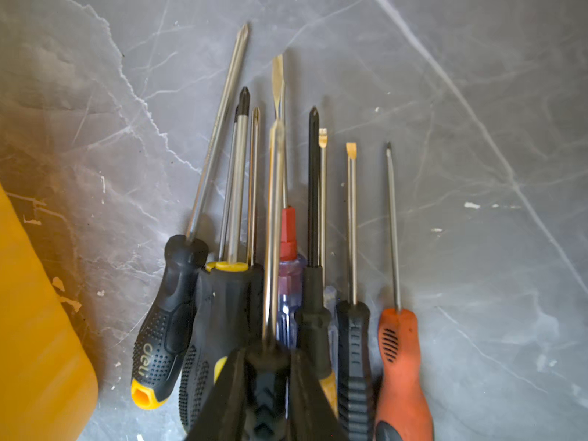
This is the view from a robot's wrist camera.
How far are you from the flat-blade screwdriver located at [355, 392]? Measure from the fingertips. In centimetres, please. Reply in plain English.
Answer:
Around 5.5 centimeters, I'd say.
